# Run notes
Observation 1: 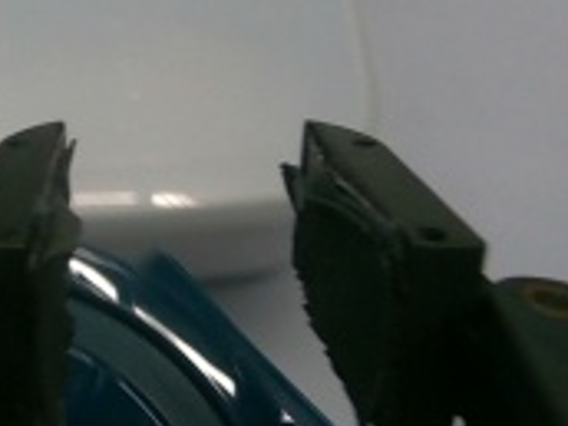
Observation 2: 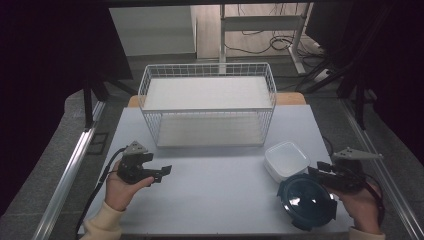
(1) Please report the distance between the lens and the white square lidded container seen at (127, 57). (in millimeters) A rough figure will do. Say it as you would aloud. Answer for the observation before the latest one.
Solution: One hundred eighty-two millimetres.
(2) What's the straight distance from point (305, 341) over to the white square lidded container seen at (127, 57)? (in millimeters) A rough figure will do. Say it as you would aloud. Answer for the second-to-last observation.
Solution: Ninety-eight millimetres.
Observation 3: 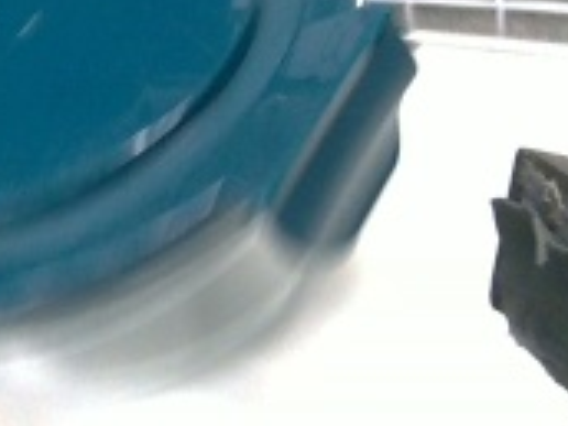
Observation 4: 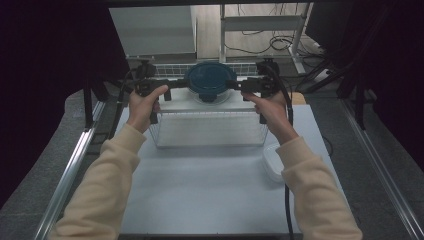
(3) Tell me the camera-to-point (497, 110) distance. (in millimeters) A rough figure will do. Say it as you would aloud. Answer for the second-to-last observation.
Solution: Four hundred fifty-nine millimetres.
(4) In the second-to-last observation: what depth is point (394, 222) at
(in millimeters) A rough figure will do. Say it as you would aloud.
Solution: Four hundred nineteen millimetres.
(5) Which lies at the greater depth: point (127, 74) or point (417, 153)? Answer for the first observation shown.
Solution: Point (417, 153).
